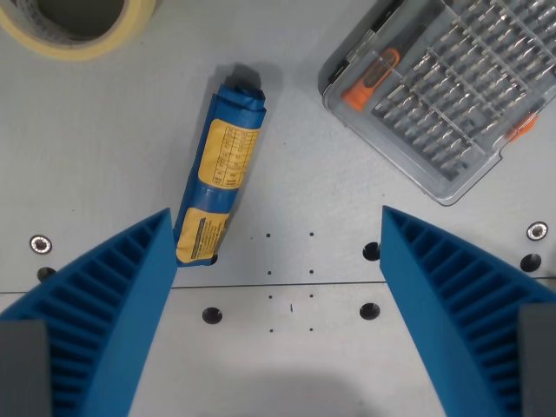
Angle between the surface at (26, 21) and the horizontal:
90 degrees
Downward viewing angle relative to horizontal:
64 degrees
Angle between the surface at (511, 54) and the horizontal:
5 degrees
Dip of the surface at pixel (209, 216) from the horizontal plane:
12 degrees
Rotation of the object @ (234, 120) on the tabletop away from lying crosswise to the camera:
71 degrees
